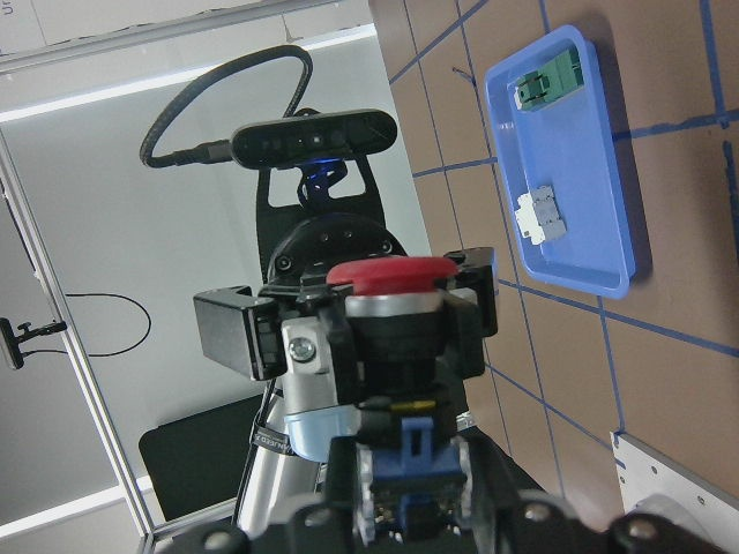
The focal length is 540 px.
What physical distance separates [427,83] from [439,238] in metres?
0.377

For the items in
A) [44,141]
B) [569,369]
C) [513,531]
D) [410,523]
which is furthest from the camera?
[44,141]

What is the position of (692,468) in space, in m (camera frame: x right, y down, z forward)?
(0.399, 0.238, 0.665)

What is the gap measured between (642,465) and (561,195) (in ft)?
1.305

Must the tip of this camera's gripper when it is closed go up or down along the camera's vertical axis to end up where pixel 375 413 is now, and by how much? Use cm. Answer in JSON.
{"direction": "up", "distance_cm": 2.0}

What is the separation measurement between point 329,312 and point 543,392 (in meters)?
0.942

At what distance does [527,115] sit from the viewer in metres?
0.789

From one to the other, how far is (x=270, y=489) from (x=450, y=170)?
78.7 centimetres

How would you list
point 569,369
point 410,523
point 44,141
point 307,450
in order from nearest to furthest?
point 410,523, point 307,450, point 569,369, point 44,141

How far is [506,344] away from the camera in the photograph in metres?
1.123

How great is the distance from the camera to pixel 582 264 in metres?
0.766

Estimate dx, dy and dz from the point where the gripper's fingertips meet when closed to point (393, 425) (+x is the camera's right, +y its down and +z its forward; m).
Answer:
(-0.006, -0.018, -0.016)

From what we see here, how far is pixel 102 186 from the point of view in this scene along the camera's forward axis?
197.8 centimetres

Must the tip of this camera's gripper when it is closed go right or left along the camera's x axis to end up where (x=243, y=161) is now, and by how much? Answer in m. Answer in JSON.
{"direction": "left", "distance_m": 0.075}

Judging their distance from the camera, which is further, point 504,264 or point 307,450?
point 504,264

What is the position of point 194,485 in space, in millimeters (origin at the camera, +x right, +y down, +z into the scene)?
(-693, 814, 2097)

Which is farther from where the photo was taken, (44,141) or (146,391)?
(146,391)

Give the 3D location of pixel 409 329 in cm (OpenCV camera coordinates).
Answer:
(1.0, 1.4, 14.7)

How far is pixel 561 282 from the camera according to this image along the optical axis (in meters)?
0.794

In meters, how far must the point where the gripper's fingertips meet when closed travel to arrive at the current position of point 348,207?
0.170

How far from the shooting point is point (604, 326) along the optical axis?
0.759m

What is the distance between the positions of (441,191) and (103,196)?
4.559 ft

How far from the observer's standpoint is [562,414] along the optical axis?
3.168ft

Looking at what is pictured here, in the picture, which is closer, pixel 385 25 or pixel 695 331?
pixel 695 331

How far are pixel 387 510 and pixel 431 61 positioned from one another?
3.448 ft

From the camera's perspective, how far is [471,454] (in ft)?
0.479

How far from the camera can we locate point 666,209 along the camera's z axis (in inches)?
22.81
